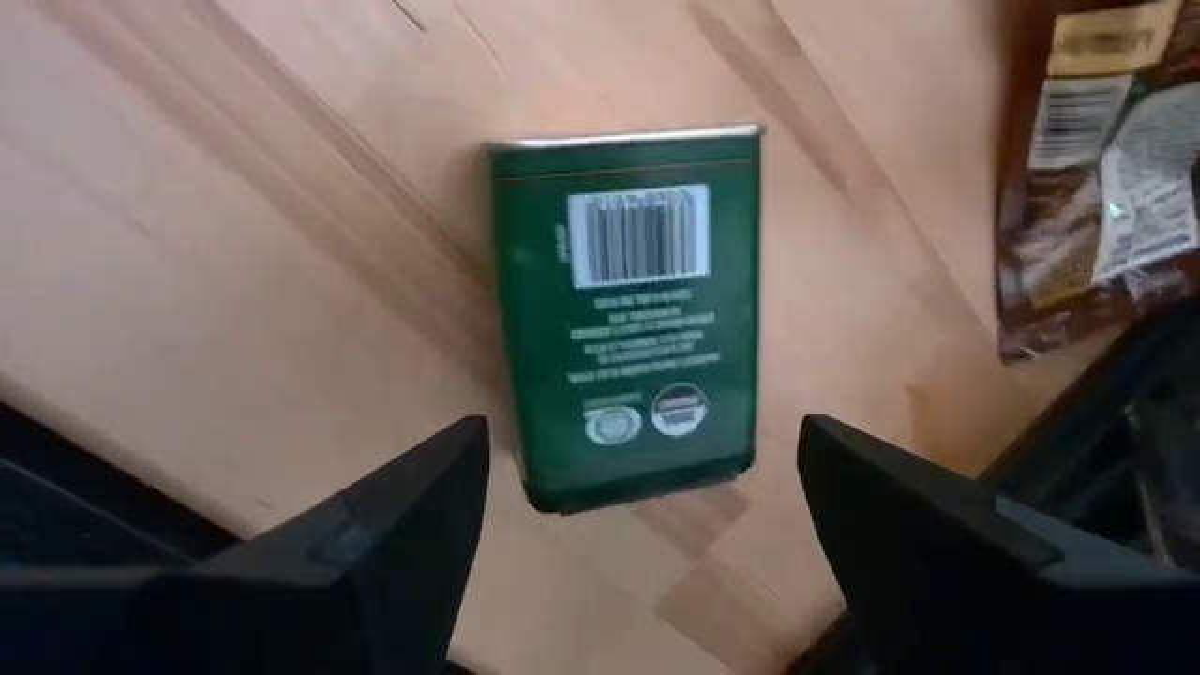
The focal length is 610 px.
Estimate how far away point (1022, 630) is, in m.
0.062
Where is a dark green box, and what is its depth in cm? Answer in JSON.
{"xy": [629, 310], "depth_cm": 12.6}
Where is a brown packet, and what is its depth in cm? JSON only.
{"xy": [1105, 171], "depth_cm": 16.9}
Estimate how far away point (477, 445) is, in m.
0.093
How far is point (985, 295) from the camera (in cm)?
18.3
